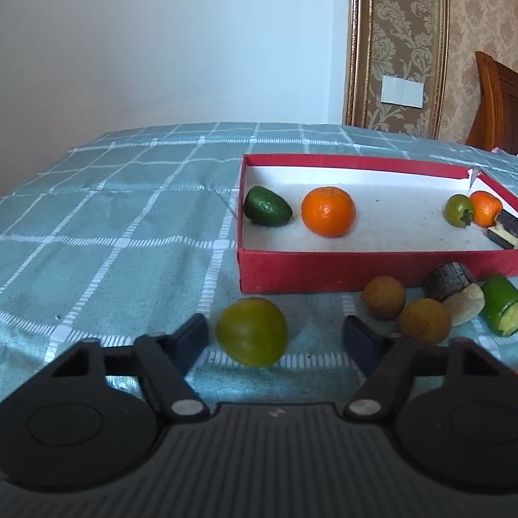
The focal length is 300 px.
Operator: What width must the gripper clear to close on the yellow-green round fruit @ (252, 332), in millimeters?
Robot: About 35 millimeters, judging by the image.
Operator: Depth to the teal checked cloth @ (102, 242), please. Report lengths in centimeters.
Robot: 23.5 centimeters or so.
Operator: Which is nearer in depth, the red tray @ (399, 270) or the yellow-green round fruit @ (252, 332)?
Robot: It looks like the yellow-green round fruit is nearer.
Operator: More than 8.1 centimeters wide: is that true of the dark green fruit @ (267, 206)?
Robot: No.
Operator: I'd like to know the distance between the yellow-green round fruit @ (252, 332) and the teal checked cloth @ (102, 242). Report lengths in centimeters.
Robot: The distance is about 17.9 centimeters.
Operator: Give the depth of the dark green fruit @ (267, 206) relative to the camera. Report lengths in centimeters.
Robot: It's 24.4 centimeters away.
